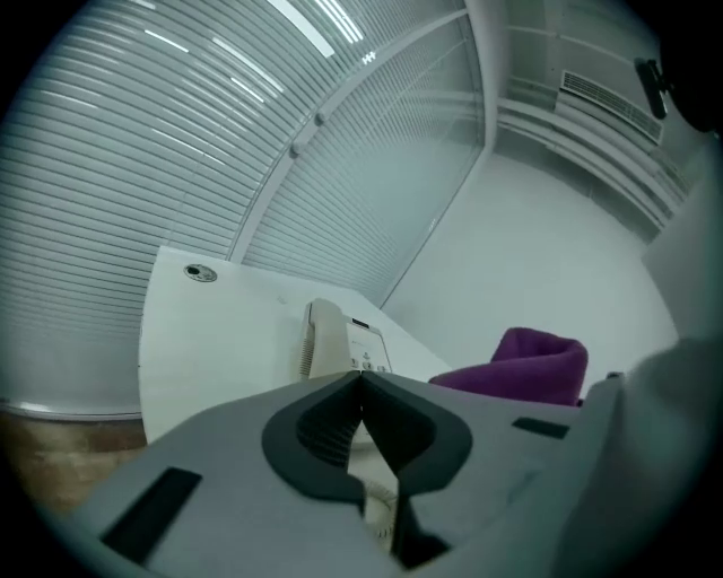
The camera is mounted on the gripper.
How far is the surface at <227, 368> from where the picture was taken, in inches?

~6.3 in.

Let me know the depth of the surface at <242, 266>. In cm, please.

~40.3 cm.

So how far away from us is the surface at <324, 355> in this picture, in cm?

~19.0 cm.

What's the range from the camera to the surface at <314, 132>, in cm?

~33.3 cm.

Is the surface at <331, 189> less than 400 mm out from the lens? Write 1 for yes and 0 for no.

0

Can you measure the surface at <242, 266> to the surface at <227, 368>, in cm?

~33.1 cm.

